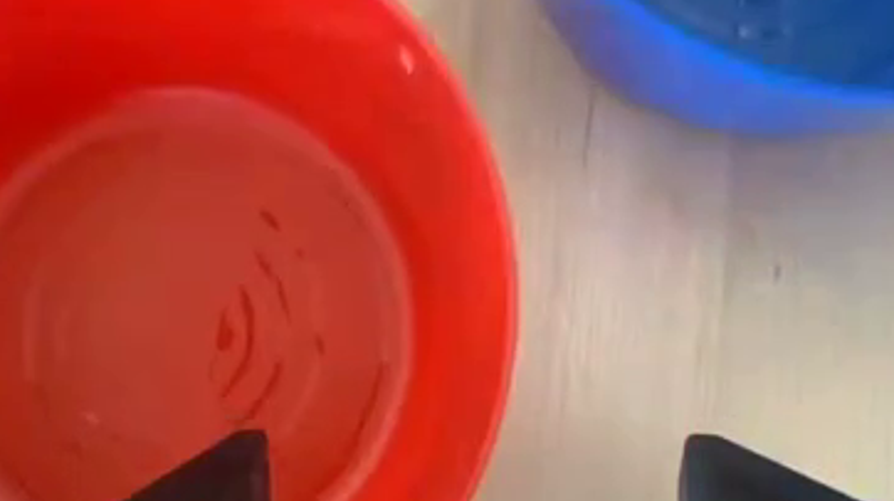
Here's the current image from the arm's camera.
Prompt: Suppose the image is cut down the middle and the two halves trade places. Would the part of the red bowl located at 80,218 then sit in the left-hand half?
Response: no

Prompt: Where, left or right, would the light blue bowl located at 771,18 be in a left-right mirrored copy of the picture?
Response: left

